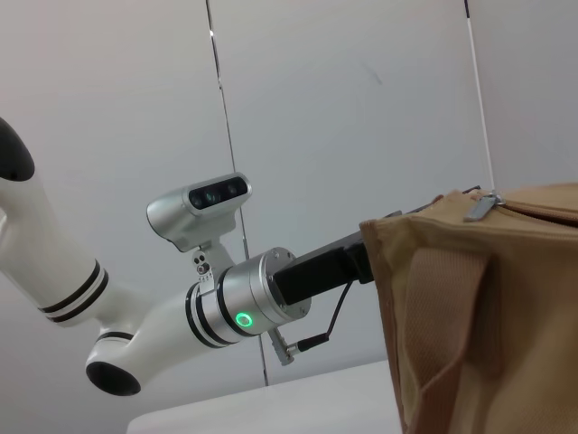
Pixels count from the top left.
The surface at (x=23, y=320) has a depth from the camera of 75.2 centimeters.
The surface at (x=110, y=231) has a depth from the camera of 76.4 centimeters.
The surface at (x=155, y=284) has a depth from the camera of 77.6 centimeters.
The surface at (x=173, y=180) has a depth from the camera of 77.6 centimeters.
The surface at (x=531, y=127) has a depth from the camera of 78.0 centimeters.
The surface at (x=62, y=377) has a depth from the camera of 76.1 centimeters.
